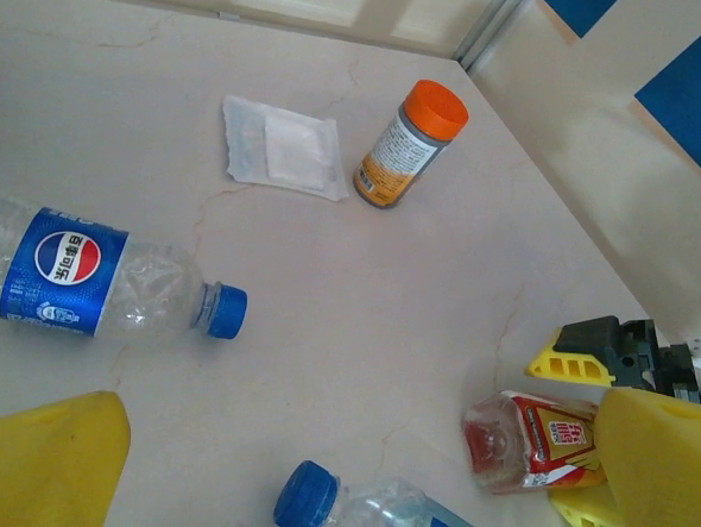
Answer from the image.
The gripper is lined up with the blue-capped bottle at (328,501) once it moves 1 cm left and 13 cm down.
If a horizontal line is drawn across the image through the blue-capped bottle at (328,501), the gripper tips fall above it.
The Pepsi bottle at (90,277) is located 18 cm from the end effector's fingertips.
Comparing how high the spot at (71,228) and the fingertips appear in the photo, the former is higher.
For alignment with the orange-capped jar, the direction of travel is right.
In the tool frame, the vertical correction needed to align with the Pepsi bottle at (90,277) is 4 cm down.
